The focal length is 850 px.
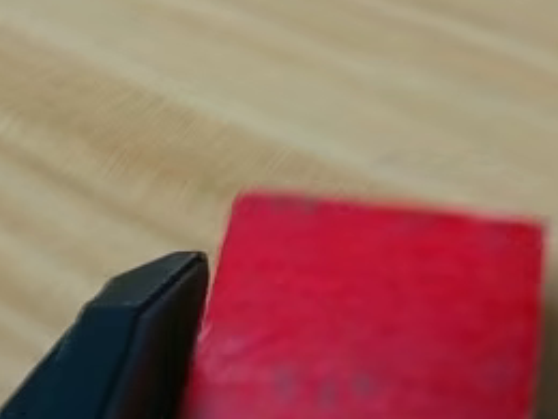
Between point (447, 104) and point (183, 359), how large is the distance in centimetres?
7.4

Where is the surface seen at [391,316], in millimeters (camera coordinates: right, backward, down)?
(13, -97, 12)

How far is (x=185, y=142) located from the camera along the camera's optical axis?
161 millimetres

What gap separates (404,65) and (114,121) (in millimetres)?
57

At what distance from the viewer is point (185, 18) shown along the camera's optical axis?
17.6 centimetres

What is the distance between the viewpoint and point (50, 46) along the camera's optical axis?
179mm

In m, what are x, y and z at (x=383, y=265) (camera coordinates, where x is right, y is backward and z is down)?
(0.013, -0.100, 0.007)

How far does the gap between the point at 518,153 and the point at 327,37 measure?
4.5cm

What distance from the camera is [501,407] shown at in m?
0.090

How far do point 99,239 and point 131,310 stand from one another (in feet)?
0.188

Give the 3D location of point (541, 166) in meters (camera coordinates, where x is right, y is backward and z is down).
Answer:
(0.046, -0.146, -0.007)

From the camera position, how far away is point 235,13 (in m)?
0.175

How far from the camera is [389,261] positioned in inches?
3.93

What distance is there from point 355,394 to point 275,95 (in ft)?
0.270

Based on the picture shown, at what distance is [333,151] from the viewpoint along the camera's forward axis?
15.5 cm

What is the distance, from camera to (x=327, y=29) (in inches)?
6.64

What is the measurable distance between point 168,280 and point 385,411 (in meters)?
0.034

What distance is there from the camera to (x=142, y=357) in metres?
0.094
